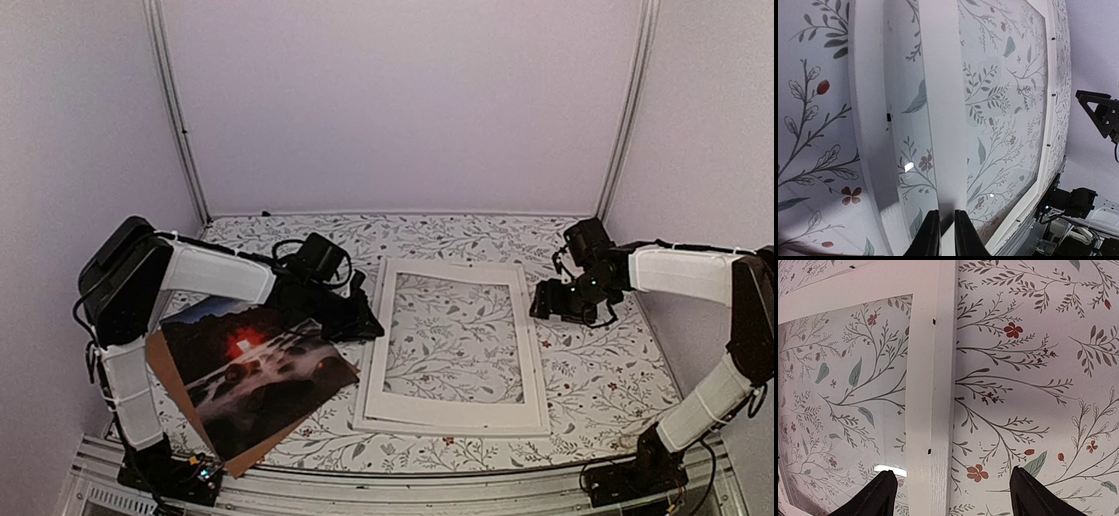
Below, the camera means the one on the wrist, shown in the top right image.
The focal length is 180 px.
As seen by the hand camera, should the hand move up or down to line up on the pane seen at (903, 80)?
up

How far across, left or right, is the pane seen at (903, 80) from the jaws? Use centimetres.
2.7 to the left

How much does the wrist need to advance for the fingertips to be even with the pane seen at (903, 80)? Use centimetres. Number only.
4.6

